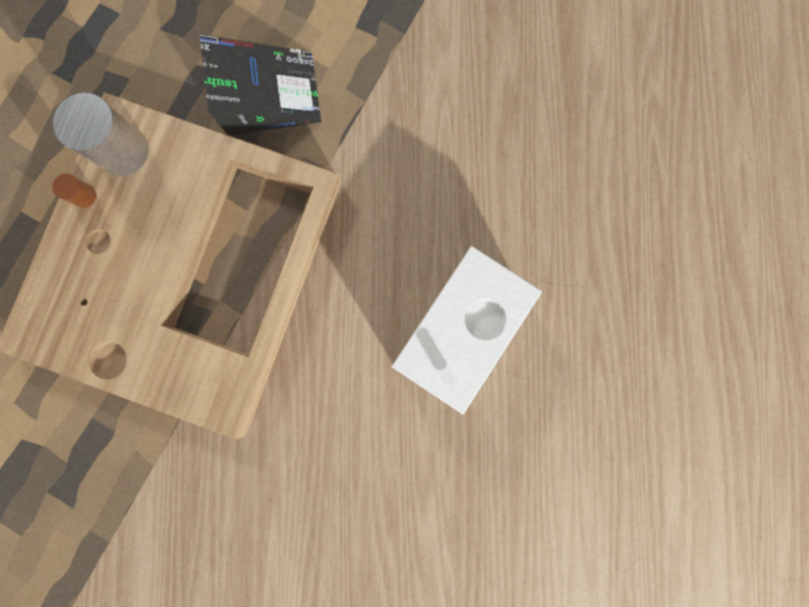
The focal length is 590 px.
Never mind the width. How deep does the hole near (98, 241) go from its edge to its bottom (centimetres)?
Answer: 0.3
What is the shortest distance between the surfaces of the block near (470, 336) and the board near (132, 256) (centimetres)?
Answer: 6.2
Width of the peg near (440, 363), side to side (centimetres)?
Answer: 0.6
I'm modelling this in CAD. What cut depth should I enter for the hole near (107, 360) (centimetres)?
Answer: 0.6
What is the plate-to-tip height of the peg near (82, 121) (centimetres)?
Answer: 3.9
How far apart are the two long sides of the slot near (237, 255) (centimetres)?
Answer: 4.9
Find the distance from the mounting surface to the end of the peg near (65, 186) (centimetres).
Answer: 1.7
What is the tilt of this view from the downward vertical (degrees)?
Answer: 6
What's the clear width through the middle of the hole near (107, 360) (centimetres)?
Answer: 1.9
